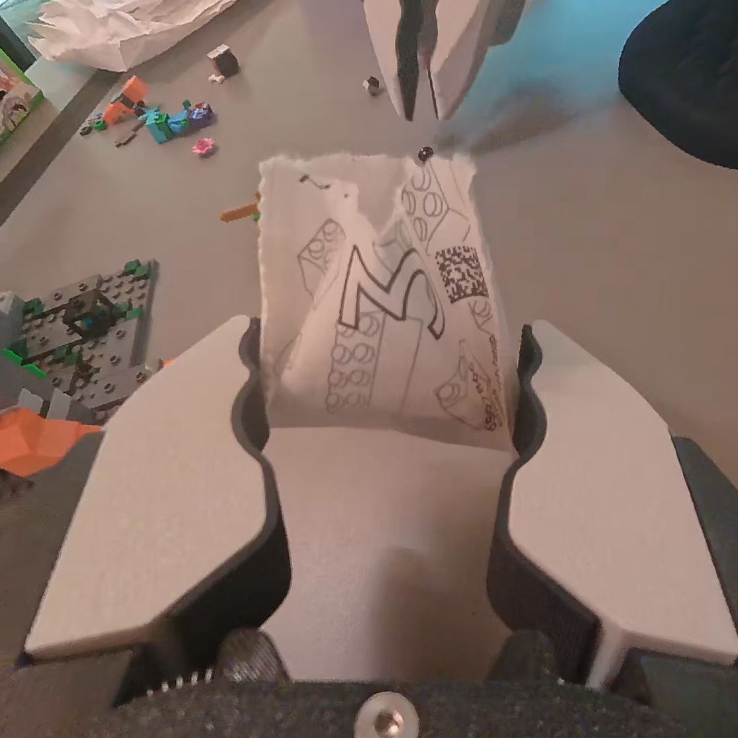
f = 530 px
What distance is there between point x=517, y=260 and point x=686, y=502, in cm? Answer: The straight-line distance between point x=517, y=260 and point x=686, y=502 is 15.2 cm.
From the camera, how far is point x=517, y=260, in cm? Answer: The z-distance from the camera to point x=517, y=260 is 21.3 cm.
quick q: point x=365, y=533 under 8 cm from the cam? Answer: No.
